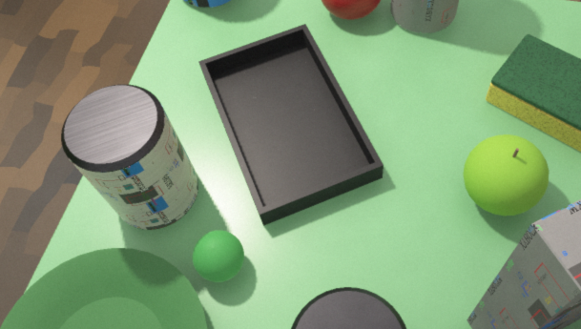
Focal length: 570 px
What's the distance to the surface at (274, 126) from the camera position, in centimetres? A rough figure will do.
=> The camera is 52 cm from the surface at (274, 126).
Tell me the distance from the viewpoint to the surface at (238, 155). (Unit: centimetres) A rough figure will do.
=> About 49 cm.
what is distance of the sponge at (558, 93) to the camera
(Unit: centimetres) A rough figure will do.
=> It's about 47 cm away.
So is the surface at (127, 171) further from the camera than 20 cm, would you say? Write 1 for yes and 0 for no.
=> 1
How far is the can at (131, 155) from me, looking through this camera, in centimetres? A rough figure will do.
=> It's roughly 39 cm from the lens.
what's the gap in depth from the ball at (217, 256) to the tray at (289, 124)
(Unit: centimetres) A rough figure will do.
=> Roughly 9 cm farther from the camera.
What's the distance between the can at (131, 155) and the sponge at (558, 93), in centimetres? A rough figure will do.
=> Somewhere around 35 cm.
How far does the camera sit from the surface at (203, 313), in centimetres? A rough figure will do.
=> Estimated at 43 cm.
